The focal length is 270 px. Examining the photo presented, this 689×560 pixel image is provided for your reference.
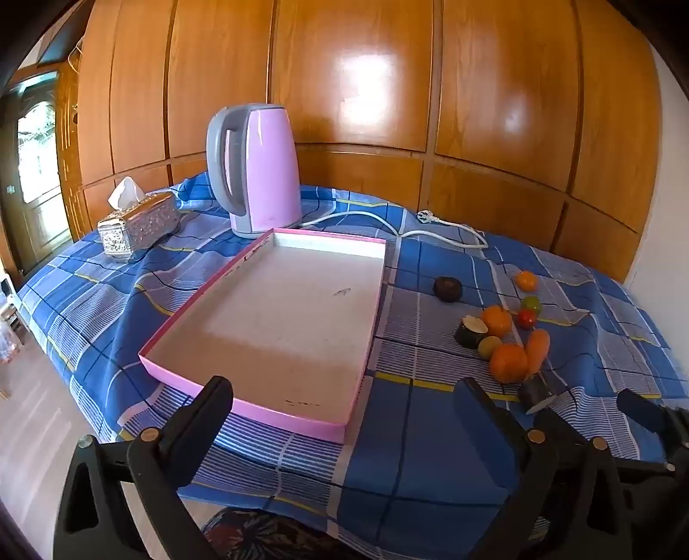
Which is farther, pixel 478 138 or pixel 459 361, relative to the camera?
pixel 478 138

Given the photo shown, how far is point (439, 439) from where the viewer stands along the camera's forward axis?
16.8 cm

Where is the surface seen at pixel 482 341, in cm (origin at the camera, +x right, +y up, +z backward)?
(14.2, -4.2, -23.8)

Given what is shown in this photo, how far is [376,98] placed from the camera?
45.0 centimetres

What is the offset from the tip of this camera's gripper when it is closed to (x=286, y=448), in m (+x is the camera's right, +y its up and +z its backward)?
(-0.037, -0.065, -0.025)

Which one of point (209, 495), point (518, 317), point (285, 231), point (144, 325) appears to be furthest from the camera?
point (285, 231)

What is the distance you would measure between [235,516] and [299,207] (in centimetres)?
47.5

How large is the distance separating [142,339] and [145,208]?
1.105ft

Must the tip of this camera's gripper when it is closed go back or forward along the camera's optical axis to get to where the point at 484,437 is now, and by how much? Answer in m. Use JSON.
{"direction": "back", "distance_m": 0.059}

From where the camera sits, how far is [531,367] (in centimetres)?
21.0

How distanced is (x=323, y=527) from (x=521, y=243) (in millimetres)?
656

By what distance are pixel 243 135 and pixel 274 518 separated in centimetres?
46.5

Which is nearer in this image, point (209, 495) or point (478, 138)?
point (209, 495)

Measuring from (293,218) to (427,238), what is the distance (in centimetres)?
24.5

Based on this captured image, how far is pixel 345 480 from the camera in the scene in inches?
5.54

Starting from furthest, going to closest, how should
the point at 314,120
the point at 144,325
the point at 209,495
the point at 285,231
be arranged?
the point at 314,120
the point at 285,231
the point at 144,325
the point at 209,495

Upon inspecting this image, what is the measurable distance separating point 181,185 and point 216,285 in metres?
0.584

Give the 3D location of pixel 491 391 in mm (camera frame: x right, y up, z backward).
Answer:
(136, -84, -204)

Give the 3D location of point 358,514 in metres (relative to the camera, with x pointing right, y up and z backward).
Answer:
(0.010, -0.136, -0.127)

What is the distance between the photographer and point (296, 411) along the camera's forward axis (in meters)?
0.184

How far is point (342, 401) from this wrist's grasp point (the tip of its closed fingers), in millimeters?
77

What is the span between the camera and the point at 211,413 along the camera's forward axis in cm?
7.7

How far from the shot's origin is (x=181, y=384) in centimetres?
17.4

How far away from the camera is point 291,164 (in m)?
0.415

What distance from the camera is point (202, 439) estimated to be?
0.069m

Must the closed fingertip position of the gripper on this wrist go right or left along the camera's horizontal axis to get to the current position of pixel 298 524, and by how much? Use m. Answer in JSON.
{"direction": "left", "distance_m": 0.024}

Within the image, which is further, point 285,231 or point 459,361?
point 285,231
